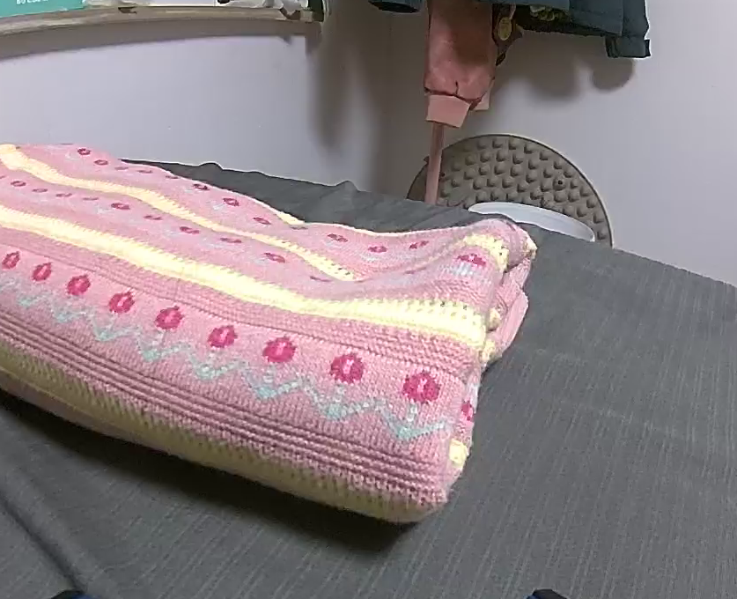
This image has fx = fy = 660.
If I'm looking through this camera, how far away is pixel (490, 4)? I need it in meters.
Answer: The depth is 1.181 meters.
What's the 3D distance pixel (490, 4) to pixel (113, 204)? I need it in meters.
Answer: It comes to 1.141 meters.
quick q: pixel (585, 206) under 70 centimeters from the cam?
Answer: No.
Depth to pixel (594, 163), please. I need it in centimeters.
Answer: 146.7 centimeters.
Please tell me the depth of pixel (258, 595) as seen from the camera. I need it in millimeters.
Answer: 144 millimeters, roughly.
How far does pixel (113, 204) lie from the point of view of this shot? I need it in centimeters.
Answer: 23.7 centimeters from the camera.
